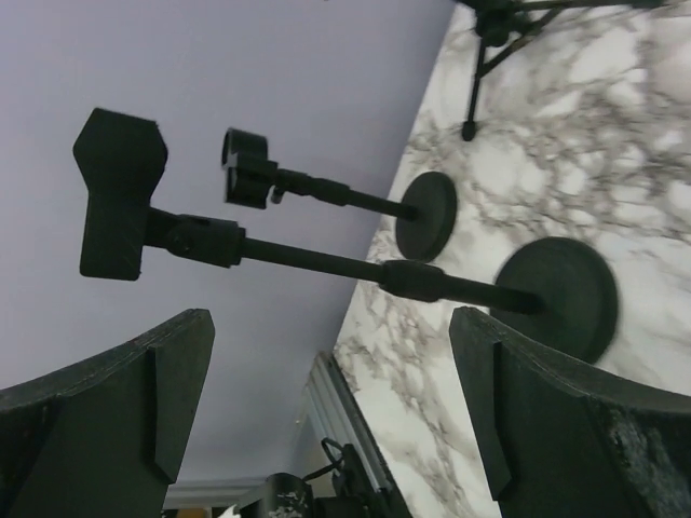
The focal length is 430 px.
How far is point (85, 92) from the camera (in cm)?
49.3
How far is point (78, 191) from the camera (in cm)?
52.8
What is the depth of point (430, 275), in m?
0.27
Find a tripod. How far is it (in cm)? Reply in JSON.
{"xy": [502, 18], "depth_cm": 35.8}
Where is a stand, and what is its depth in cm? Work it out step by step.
Location: (425, 210)
Opposite edges: (228, 174), (453, 221)
Apparent size = √((453 - 228)² + (221 - 174)²) = 230 px
Actual size ≈ 23.5 cm
Depth = focal length · actual size / apparent size = 430 · 23.5 / 230 = 43.9 cm
